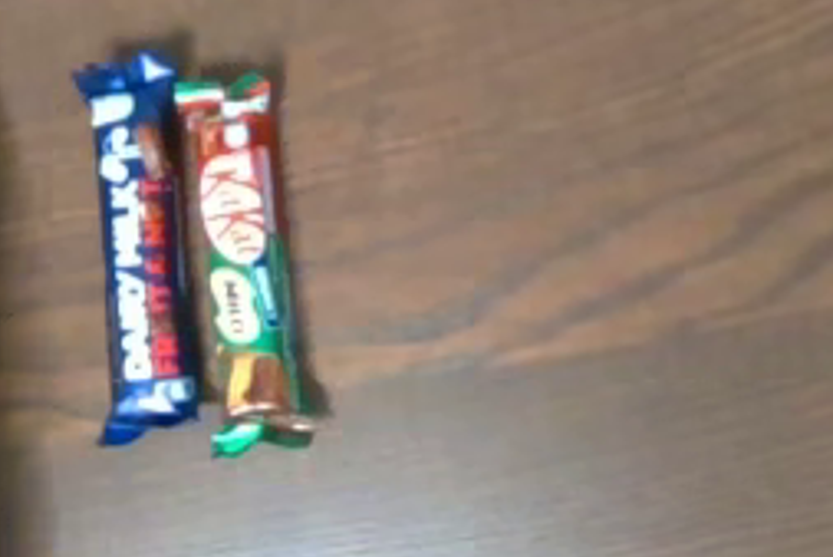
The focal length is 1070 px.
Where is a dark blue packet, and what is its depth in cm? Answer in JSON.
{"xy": [126, 90], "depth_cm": 41.7}
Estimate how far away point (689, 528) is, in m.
0.366
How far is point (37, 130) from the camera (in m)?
0.442
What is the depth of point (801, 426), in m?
0.364
